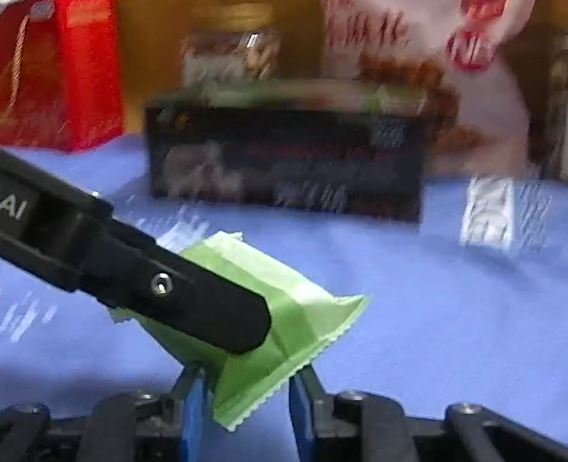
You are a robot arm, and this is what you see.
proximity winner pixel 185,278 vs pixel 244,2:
Pixel 185,278
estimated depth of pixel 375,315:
24.9 centimeters
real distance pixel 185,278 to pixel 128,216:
26.6 centimeters
